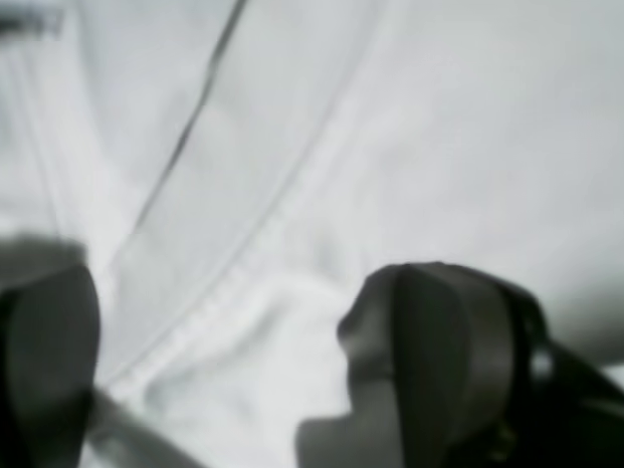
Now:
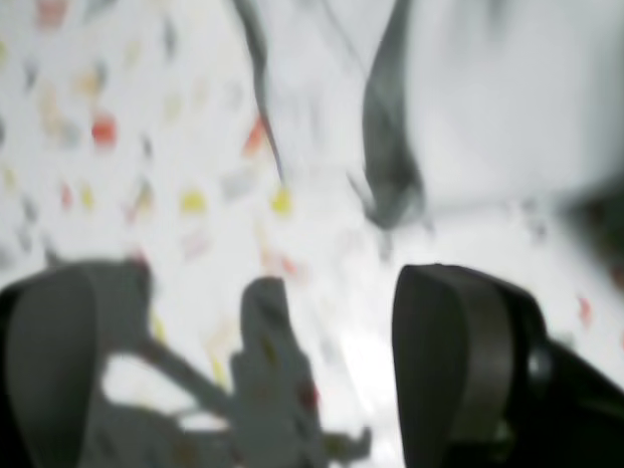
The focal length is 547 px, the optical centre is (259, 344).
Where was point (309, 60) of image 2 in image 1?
hidden
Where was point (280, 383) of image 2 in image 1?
out of view
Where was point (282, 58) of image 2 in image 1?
out of view
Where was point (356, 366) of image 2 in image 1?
out of view
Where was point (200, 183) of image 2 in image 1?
out of view
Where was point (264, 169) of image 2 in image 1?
out of view
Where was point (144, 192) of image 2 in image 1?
out of view
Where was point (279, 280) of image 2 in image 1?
out of view
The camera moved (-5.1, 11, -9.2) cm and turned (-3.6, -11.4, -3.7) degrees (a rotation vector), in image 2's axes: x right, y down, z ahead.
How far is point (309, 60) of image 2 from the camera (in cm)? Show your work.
Same point in image 1: hidden, so can't triangulate
Estimated depth ≈ 22.7 cm
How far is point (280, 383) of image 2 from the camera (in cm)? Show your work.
Same point in image 1: out of view, so can't triangulate
Estimated depth ≈ 23.0 cm
